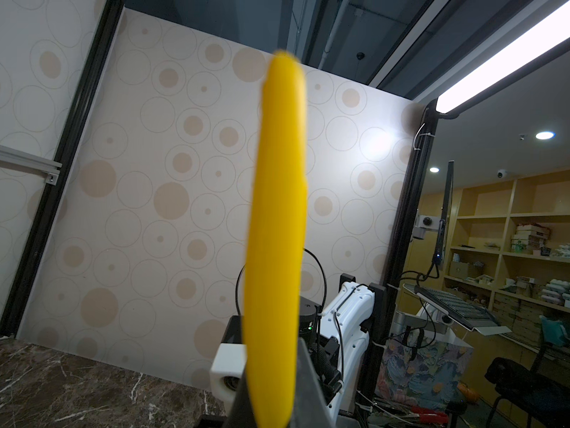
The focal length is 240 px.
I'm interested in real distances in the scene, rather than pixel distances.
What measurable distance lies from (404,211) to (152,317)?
2.674ft

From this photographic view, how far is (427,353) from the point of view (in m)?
0.780

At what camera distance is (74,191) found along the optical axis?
26.90 inches

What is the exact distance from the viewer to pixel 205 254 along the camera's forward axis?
0.711m

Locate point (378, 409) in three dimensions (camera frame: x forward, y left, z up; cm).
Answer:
(73.4, -28.1, -55.3)

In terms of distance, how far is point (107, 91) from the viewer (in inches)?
27.65

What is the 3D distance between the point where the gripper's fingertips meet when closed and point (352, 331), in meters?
0.411

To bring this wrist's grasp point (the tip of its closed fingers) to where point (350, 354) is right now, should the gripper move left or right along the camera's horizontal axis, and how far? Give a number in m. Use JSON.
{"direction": "right", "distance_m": 0.124}

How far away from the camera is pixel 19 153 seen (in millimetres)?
536

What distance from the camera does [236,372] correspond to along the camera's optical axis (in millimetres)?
155

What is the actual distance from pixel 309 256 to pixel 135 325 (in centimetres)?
54.6

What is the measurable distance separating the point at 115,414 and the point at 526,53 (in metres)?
1.060

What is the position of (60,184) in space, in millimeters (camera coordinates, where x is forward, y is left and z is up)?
(661, 644, 80)

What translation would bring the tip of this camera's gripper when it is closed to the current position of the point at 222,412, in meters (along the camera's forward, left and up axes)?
(0.478, 0.150, -0.398)

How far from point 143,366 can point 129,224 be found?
1.277 feet

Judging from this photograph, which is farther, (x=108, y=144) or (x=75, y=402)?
(x=108, y=144)

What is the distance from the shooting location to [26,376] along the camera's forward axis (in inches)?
19.61

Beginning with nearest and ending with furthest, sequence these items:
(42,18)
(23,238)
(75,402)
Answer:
(75,402), (42,18), (23,238)

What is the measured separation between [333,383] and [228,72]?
31.09 inches

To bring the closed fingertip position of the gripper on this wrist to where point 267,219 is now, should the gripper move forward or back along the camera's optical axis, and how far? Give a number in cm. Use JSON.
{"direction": "back", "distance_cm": 4.0}

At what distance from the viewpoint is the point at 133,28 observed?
717 millimetres

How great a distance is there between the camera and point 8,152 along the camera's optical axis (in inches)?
20.20

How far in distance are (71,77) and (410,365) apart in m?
1.281

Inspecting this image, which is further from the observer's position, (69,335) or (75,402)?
(69,335)

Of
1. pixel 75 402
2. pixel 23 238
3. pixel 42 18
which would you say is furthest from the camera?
pixel 23 238

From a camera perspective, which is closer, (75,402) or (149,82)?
(75,402)

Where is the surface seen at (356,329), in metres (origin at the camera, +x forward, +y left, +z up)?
(0.476, -0.140, -0.213)
